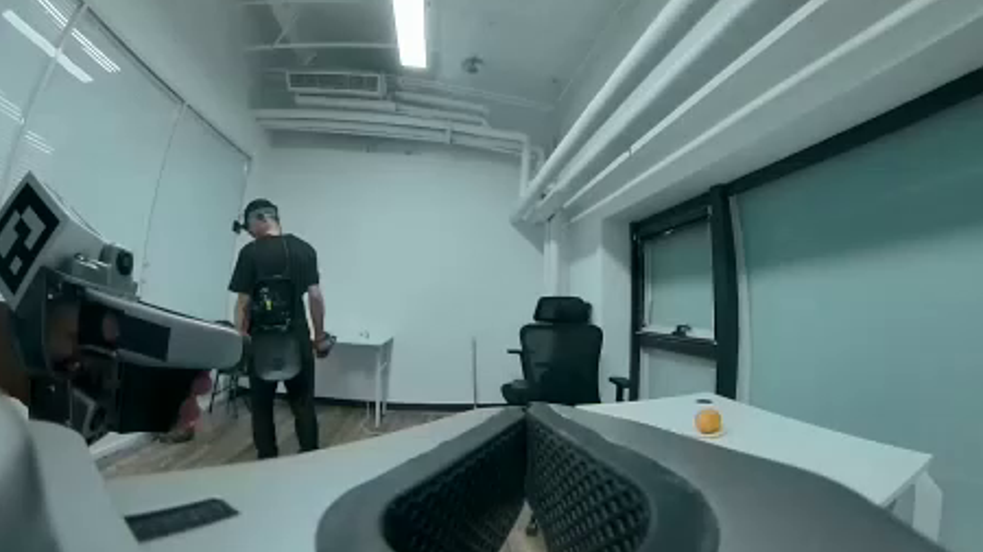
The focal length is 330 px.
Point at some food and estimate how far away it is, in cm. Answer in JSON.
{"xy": [708, 422], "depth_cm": 82.8}
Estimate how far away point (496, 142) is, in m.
3.311
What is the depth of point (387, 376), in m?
2.915
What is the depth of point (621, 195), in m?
2.329
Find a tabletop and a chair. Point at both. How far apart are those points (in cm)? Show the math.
Tabletop: pixel (809, 452), depth ≈ 61.0 cm
Chair: pixel (558, 343), depth ≈ 200.4 cm
Gap in the image plane ≈ 56.1 cm
Depth gap = 200.4 − 61.0 = 139.4 cm
Total distance = √(gap in the image plane² + depth gap²) = √(56.1² + 139.4²) = 150.3 cm
